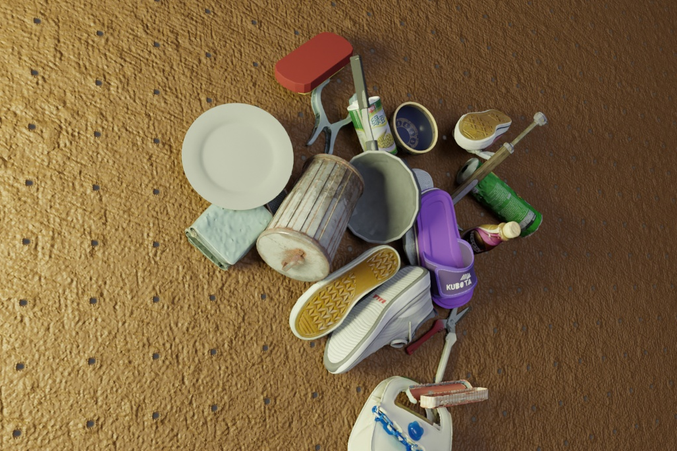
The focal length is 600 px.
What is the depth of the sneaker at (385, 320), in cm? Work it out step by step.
Edges: (324, 366), (430, 281)
Real size parallel to the image plane ≈ 25.5 cm
Apparent size = √((430 - 324)² + (366 - 281)²) = 136 px
Depth = focal length × real size / apparent size = 600 × 25.5 / 136 = 112.5 cm
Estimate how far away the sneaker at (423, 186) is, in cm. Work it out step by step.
Edges: (424, 170), (410, 264)
Real size parallel to the image plane ≈ 19.4 cm
Apparent size = √((424 - 410)² + (264 - 170)²) = 95 px
Depth = focal length × real size / apparent size = 600 × 19.4 / 95 = 122.5 cm
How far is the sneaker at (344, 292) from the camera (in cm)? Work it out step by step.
Edges: (294, 335), (390, 246)
Real size parallel to the image plane ≈ 24.0 cm
Apparent size = √((390 - 294)² + (335 - 246)²) = 131 px
Depth = focal length × real size / apparent size = 600 × 24.0 / 131 = 109.9 cm
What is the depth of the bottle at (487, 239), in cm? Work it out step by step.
Edges: (468, 242), (520, 225)
Real size parallel to the image plane ≈ 11.6 cm
Apparent size = √((520 - 468)² + (242 - 225)²) = 55 px
Depth = focal length × real size / apparent size = 600 × 11.6 / 55 = 126.5 cm
